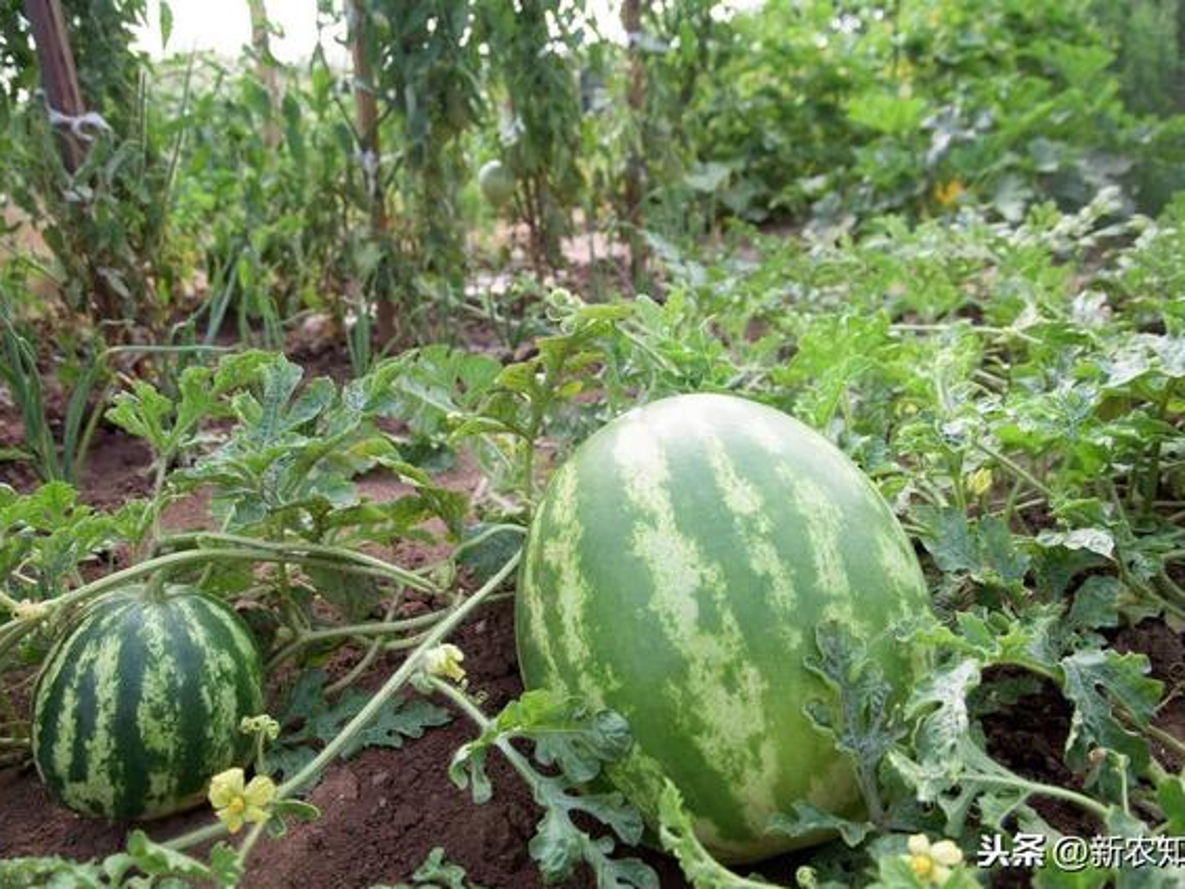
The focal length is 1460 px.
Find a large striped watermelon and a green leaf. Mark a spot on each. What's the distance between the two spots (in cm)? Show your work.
Large striped watermelon: pixel (714, 604), depth ≈ 83.9 cm
Green leaf: pixel (854, 705), depth ≈ 80.7 cm
Difference in the image plane ≈ 9.1 cm
Depth difference = 83.9 - 80.7 = 3.2 cm
Distance = √(difference in the image plane² + depth difference²) = √(9.1² + 3.2²) = 9.6 cm
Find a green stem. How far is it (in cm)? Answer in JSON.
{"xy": [370, 707], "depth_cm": 88.9}
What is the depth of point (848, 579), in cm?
85.7
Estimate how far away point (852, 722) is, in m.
0.81
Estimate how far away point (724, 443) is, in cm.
90.5
